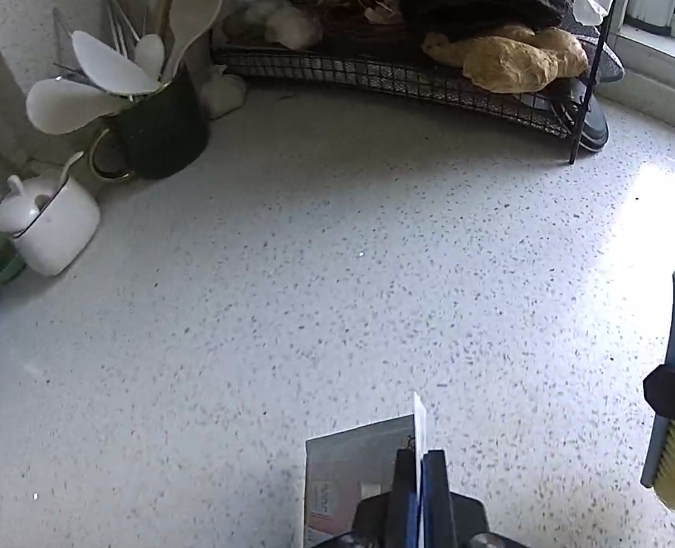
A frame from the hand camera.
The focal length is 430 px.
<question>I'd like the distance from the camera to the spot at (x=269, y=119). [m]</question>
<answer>Approx. 0.400 meters.</answer>
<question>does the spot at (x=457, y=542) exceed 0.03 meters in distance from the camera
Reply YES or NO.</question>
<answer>YES.</answer>
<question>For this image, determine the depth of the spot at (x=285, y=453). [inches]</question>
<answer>Approx. 8.2 inches.</answer>
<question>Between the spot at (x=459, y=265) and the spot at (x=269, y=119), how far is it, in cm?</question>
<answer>Approx. 25.3 centimeters.</answer>
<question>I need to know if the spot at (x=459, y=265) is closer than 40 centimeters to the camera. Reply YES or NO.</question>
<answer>YES.</answer>
